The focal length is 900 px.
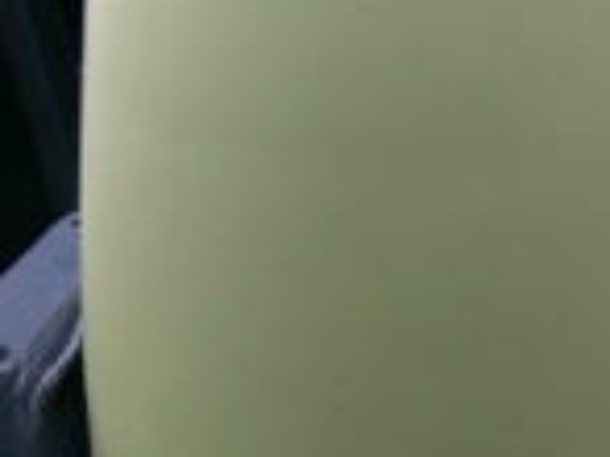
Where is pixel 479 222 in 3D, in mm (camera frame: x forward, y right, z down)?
(52, 10, 0)

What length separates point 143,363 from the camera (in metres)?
0.065

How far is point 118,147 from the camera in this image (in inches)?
2.48

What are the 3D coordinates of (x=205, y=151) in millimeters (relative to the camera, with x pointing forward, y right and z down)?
(57, -6, -5)

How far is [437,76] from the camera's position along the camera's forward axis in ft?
0.166

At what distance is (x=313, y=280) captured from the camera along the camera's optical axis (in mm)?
56

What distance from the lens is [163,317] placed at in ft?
0.206

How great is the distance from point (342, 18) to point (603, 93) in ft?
0.051

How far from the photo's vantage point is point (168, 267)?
0.201 feet

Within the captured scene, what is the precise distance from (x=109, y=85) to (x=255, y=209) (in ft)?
0.049

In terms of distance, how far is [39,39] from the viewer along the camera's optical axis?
1.447 metres

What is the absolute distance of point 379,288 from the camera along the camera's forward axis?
0.054 meters

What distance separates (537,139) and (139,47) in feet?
0.088

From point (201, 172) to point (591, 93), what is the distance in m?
0.025

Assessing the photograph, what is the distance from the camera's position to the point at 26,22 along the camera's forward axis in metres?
1.430

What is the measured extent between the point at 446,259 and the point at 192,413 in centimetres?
2.2

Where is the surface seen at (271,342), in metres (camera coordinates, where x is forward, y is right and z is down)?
(0.058, -0.002, 0.007)
